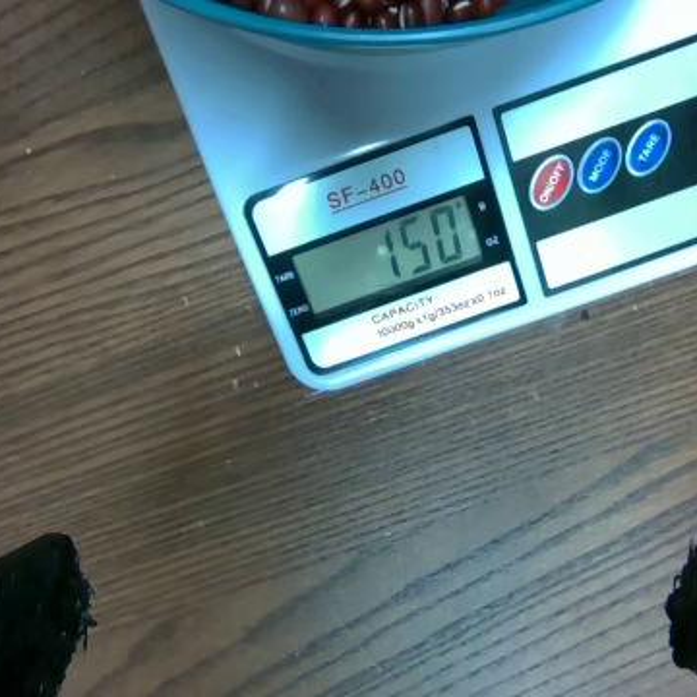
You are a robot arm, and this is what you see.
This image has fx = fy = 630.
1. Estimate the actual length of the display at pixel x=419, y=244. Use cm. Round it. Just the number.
5
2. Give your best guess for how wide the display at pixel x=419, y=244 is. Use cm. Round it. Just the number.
2
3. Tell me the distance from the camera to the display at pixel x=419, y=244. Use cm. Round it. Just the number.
18
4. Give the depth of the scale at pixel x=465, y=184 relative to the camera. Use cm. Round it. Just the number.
18
